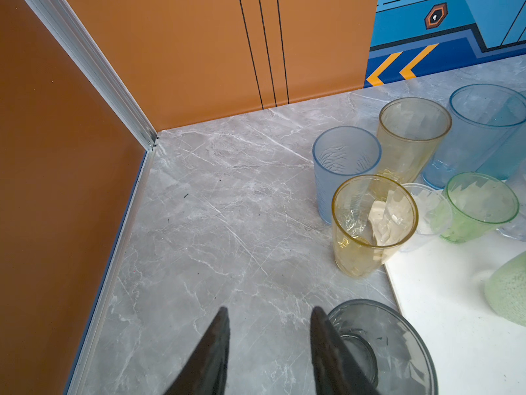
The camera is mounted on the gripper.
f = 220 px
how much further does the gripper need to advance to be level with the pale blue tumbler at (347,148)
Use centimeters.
25.6
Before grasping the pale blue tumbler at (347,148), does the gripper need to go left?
No
